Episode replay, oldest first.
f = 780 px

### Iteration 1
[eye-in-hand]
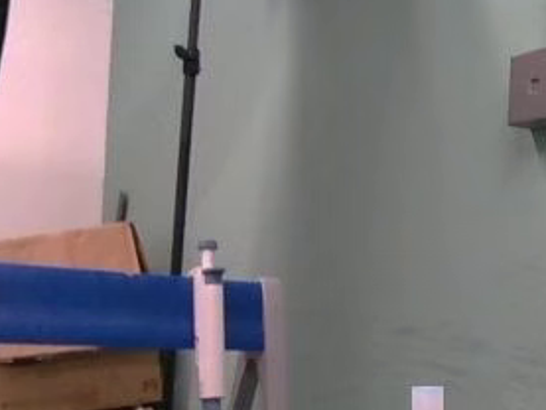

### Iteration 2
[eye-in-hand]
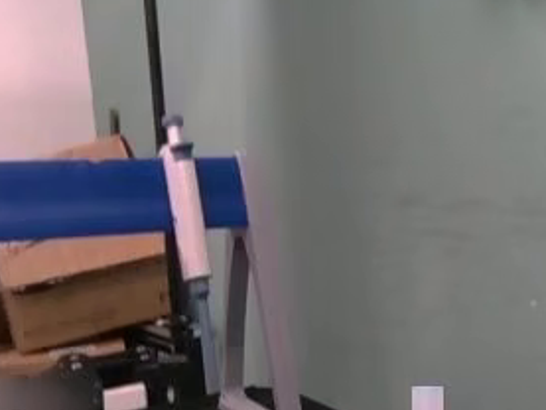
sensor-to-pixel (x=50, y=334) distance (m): 1.93
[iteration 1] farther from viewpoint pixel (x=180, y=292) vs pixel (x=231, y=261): pixel (x=231, y=261)
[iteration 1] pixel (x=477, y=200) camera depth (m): 1.04
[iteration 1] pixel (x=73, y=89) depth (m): 2.75
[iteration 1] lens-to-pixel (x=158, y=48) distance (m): 2.38
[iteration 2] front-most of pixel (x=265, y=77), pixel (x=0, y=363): pixel (x=265, y=77)
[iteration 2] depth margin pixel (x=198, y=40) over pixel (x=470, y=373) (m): 0.78
